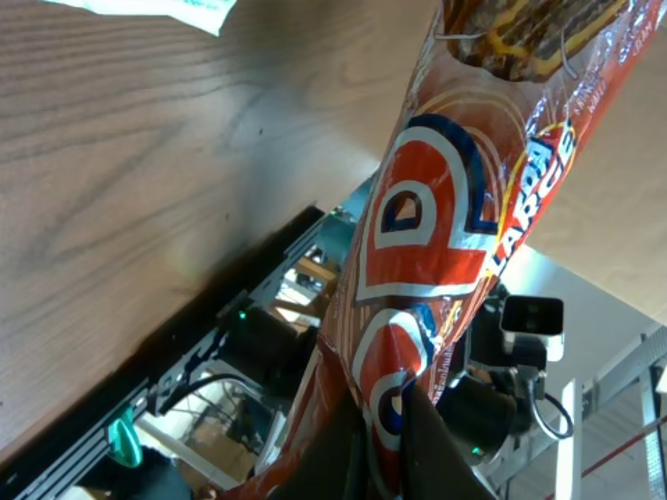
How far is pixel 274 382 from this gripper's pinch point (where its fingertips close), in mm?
342

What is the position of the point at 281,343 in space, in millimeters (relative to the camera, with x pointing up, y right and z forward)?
(-88, -48, 429)

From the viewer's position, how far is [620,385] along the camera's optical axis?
118.66 inches

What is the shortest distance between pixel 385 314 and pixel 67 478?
374 millimetres

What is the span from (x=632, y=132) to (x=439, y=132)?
732 millimetres

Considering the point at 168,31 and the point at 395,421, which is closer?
the point at 395,421

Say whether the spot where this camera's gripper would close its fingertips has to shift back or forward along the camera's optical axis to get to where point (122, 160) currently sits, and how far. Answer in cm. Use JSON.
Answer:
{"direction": "forward", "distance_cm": 15.2}

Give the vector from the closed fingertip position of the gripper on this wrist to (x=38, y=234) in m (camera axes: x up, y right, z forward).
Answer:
(0.041, -0.146, 0.129)

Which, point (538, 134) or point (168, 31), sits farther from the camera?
point (168, 31)

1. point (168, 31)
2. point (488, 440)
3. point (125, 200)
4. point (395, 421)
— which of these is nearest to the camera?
point (395, 421)

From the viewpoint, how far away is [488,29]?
0.078 metres

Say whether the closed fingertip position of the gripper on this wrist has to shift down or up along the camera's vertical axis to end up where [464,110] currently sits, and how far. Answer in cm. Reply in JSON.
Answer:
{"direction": "up", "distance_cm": 5.8}

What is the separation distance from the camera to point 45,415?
313mm

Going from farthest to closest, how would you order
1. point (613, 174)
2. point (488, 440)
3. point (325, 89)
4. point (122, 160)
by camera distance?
point (613, 174) → point (325, 89) → point (488, 440) → point (122, 160)

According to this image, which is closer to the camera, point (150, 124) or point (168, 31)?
point (168, 31)

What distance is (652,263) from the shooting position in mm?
725

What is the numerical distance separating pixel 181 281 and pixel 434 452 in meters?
0.348

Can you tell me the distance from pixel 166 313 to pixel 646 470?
380.3 cm

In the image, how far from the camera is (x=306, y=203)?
581 mm

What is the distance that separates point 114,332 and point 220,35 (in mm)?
214

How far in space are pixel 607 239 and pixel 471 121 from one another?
80.4 cm

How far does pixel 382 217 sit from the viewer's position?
8.0cm

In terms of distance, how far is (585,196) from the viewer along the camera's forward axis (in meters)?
0.721

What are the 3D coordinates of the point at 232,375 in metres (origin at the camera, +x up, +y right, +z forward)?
(-0.123, -0.097, 0.452)

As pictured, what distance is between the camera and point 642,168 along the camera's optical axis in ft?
2.167

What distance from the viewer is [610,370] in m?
3.154

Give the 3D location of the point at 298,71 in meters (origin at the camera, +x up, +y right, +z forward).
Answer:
(0.144, -0.028, 0.367)
